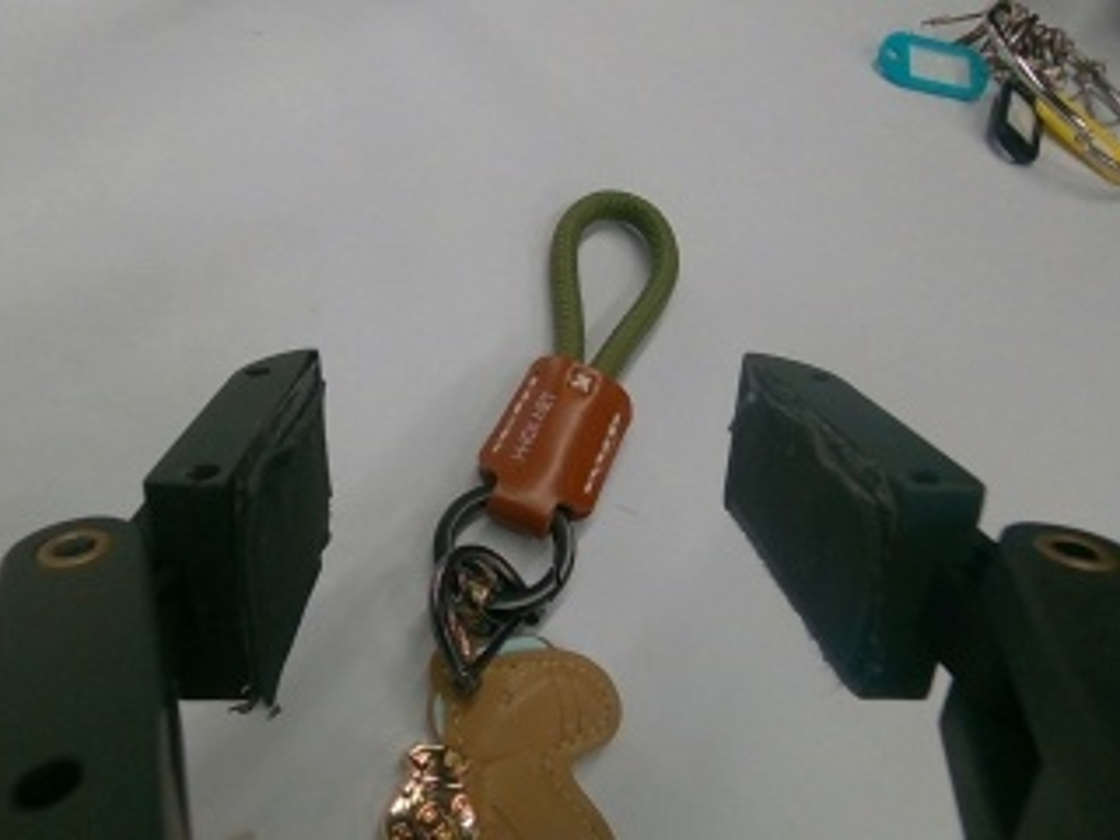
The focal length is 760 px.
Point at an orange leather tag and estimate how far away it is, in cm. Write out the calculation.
Position in the image: (551, 446)
Edge pixels: (497, 420), (604, 473)
Apparent size = √((604 − 497)² + (473 − 420)²) = 119 px
Real size ≈ 2.5 cm
Depth = focal length × real size / apparent size = 760 × 2.5 / 119 = 16.0 cm
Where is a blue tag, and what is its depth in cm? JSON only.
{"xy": [929, 64], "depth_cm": 28.3}
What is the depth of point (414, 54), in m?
0.226
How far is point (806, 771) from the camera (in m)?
0.149
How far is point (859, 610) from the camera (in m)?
0.081
